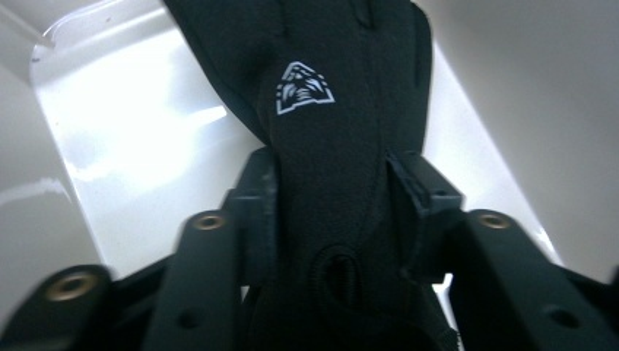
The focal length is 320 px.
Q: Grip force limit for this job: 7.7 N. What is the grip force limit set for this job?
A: 7.7 N
Q: I want to know how far the white emblem at (304, 88) is from the camera. Answer in m.
A: around 0.095 meters
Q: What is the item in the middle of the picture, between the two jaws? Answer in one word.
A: Glove
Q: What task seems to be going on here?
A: The gripper seems to be picking up or putting down a piece of clothing in a white container.
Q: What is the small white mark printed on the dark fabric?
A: It is a white logo made of curved and angular shapes.
